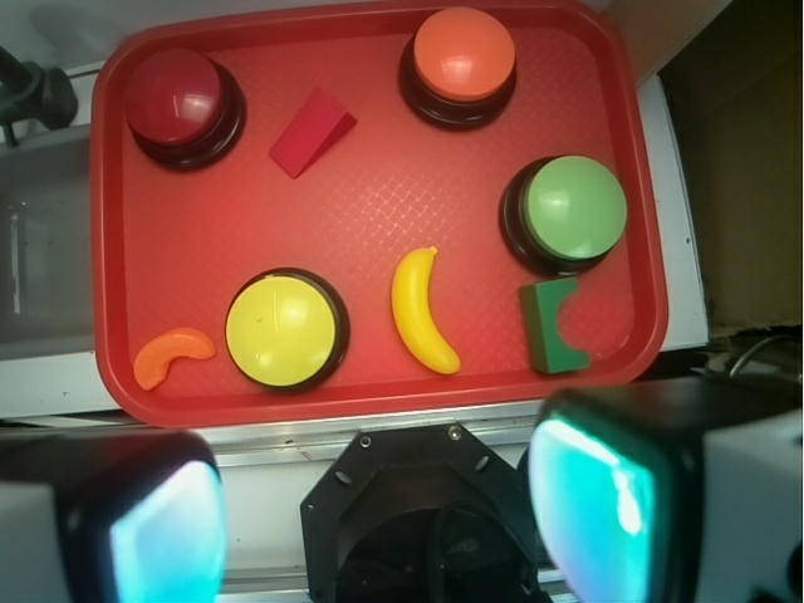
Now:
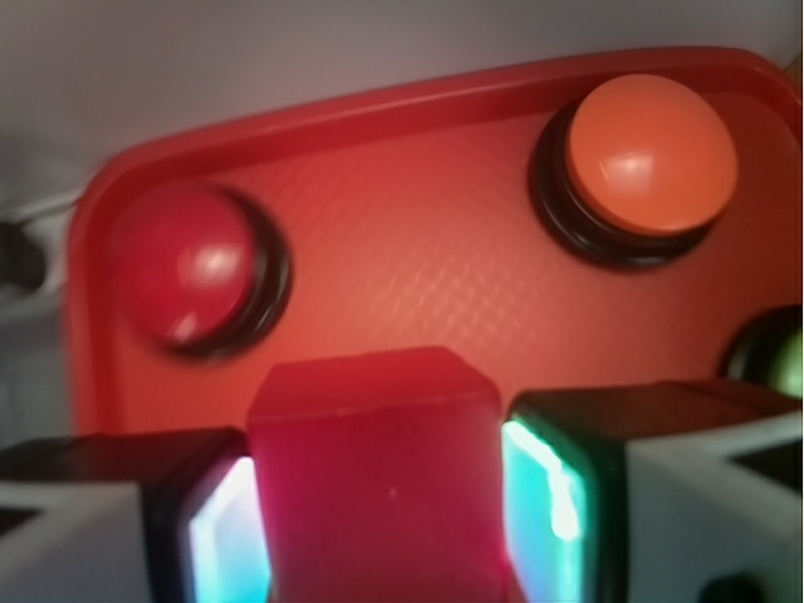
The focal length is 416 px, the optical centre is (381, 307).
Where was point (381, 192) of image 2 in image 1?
[309, 74]
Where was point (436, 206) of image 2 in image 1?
[344, 86]
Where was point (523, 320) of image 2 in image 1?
[390, 162]
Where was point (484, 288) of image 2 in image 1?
[368, 139]
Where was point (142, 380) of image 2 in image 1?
[136, 182]
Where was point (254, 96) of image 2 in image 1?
[232, 4]
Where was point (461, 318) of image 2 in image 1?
[351, 156]
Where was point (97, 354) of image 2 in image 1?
[106, 164]
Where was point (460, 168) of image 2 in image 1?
[362, 64]
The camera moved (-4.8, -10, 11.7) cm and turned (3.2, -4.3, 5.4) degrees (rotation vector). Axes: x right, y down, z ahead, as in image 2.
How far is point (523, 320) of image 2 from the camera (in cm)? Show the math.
In image 1: (390, 162)
Lens distortion: small
Without the rotation = (390, 162) rotated by (-3.2, 4.3, -5.4) degrees = (408, 185)
Parallax in y = 185 − 320 = -135 px
Pixels from centre = 185 − 307 = -122 px
Depth = (focal length × move down − pixels from centre × move ahead) / parallax = (416 × (-10) − (-122) × 11.7) / (-135) = (-4160 − (-1427.4)) / (-135) = -2732.6 / (-135) = 20.2 cm
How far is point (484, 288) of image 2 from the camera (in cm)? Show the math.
In image 1: (368, 139)
Lens distortion: small
Without the rotation = (368, 139) rotated by (-3.2, 4.3, -5.4) degrees = (385, 166)
Parallax in y = 166 − 288 = -122 px
Pixels from centre = 166 − 307 = -141 px
Depth = (focal length × move down − pixels from centre × move ahead) / parallax = (416 × (-10) − (-141) × 11.7) / (-122) = (-4160 − (-1649.7)) / (-122) = -2510.3 / (-122) = 20.6 cm
